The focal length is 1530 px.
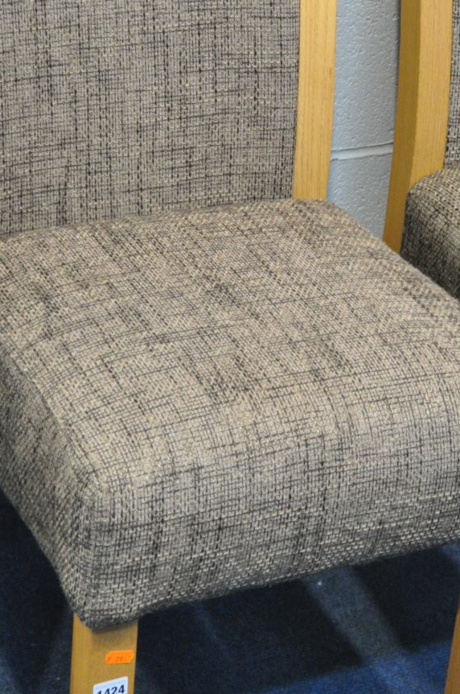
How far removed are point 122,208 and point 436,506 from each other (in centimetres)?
42

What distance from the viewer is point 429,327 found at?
1.22 metres

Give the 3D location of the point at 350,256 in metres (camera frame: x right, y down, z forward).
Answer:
(0.10, -0.08, 1.32)

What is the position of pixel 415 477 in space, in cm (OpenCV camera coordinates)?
(14, 10, 115)

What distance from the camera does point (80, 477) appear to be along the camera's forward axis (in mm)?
1076

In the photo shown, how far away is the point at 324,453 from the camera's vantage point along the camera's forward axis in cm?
112

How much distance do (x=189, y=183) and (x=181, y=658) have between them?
0.47 metres

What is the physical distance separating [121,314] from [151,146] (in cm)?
22

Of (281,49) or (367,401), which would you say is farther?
(281,49)

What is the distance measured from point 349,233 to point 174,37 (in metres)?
0.23

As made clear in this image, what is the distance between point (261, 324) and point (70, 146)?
0.87 feet

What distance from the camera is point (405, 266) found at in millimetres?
1324

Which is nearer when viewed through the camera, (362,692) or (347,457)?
(347,457)

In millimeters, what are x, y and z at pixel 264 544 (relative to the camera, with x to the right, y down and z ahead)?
(26, 144, 1127)

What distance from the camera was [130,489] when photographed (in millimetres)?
1068

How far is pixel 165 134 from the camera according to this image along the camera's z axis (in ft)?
4.51

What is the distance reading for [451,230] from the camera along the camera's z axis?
1.41 m

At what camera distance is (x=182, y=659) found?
4.97 feet

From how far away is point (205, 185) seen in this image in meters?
1.41

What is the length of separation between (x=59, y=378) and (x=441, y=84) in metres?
0.53

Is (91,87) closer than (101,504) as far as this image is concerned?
No
